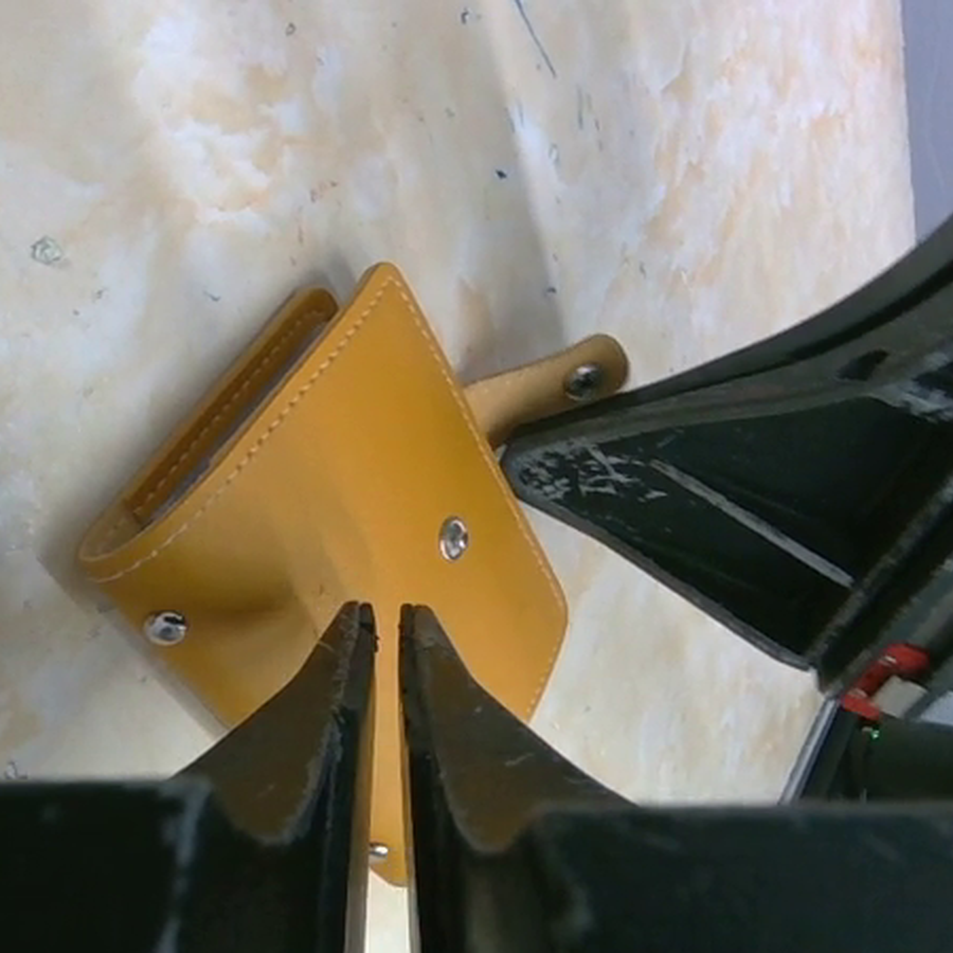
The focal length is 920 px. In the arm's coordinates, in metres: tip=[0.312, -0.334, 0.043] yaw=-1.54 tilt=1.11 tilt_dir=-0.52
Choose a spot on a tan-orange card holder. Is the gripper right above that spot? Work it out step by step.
Tan-orange card holder: pixel (322, 496)
Spot straight below the gripper: (261, 611)
Offset right in the image ~ 0.002 m
Offset up in the image ~ 0.021 m
Image right, in the arm's axes = (cos(yaw), sin(yaw)) = (cos(-1.54), sin(-1.54)) = (0.031, -1.000)
Image up, in the arm's axes = (-sin(yaw), cos(yaw)) = (1.000, 0.031)
Move = offset right * image right + offset up * image up = 0.002 * (0.031, -1.000) + 0.021 * (1.000, 0.031) = (0.021, -0.001) m
Goal = tip + move = (0.312, -0.334) + (0.021, -0.001) = (0.333, -0.335) m
Distance to move = sqrt(0.021**2 + (-0.001)**2) = 0.021 m
Lined up (within 0.02 m)? 0.021 >= 0.02, so no
